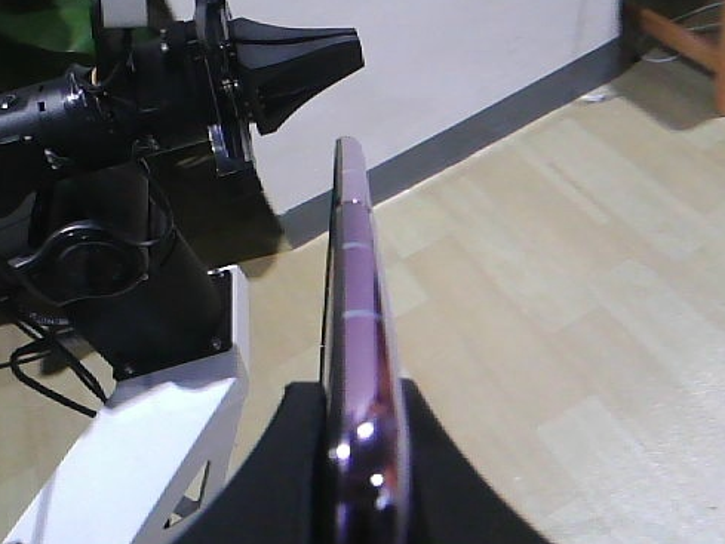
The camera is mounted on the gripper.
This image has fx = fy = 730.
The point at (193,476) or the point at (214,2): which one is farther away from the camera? The point at (193,476)
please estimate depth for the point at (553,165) ~1667mm
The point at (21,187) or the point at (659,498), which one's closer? The point at (21,187)
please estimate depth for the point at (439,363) ~1401mm
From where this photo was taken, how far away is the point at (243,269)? ~1703mm
